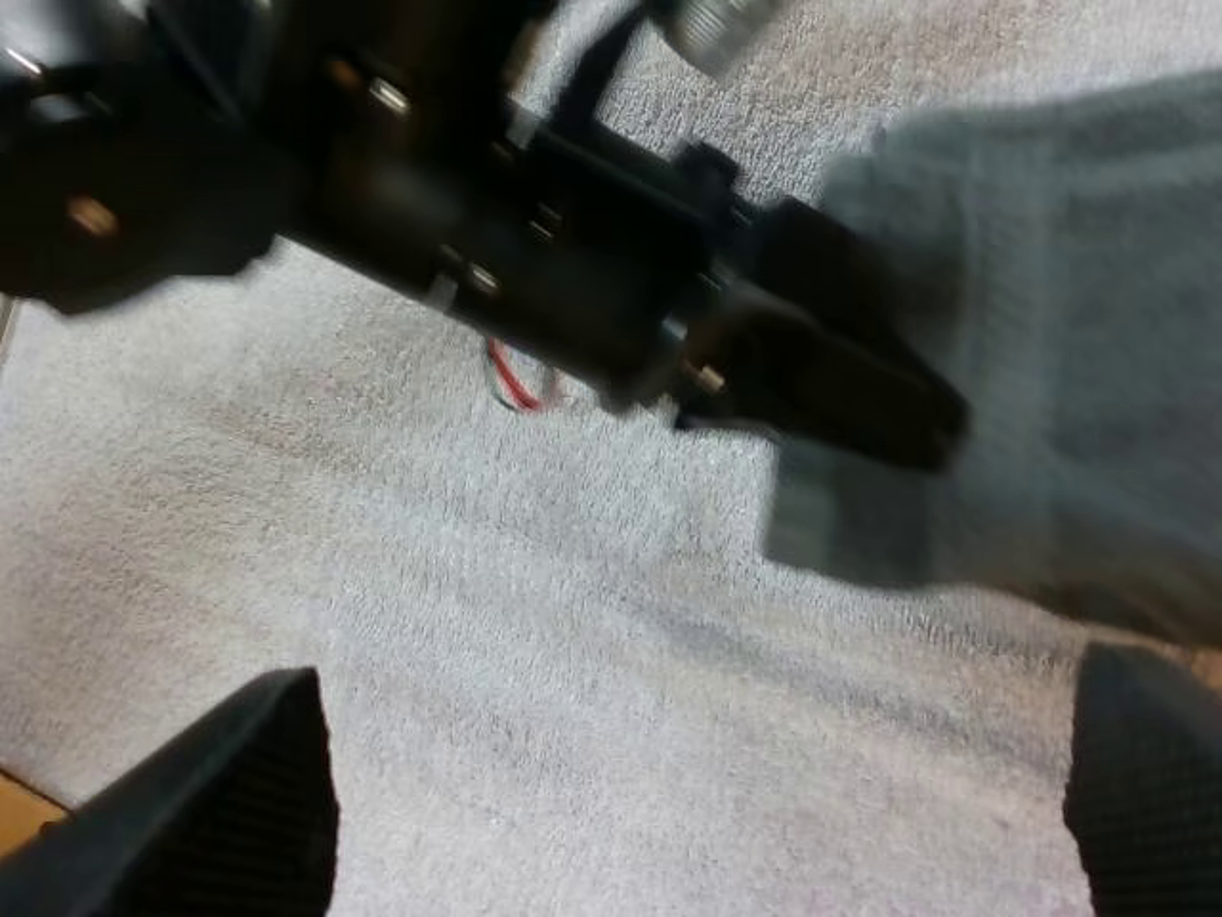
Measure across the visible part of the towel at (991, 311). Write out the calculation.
Real size: about 16.5 cm
Opposite edges: (991, 107), (991, 587)
Size in the image = 587 - 107 = 480 px
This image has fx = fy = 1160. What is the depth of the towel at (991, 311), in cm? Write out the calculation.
Distance from the camera = focal length * real size / size in the image = 1160 * 16.5 / 480 = 39.9 cm
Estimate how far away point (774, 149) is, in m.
0.436
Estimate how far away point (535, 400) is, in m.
0.459
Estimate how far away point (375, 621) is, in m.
0.468
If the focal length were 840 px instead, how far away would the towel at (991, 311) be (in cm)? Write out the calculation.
Distance from the camera = focal length * real size / size in the image = 840 * 16.5 / 480 = 28.9 cm
